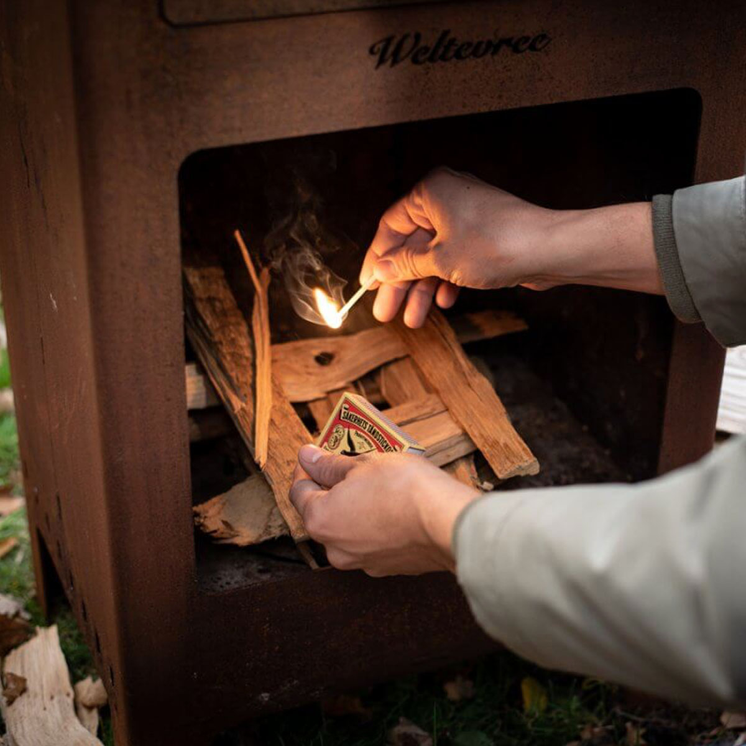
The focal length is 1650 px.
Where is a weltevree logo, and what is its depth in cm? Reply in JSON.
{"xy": [449, 48], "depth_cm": 104.8}
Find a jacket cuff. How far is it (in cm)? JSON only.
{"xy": [671, 261], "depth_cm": 113.1}
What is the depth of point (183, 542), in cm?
110.5
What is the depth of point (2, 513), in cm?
157.0
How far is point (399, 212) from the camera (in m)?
1.21
